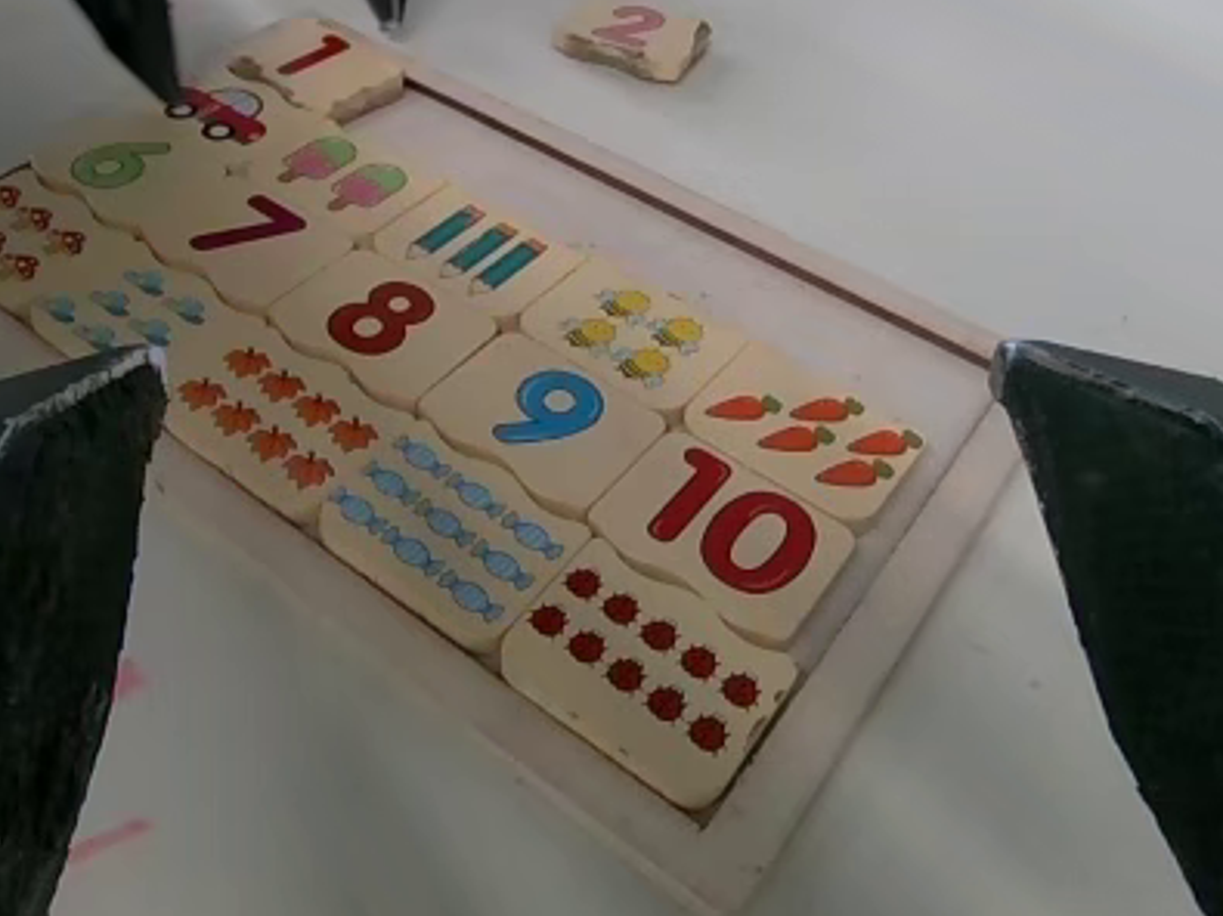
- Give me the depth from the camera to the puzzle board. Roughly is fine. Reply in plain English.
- Maybe 237 millimeters.
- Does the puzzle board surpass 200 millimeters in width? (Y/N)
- N
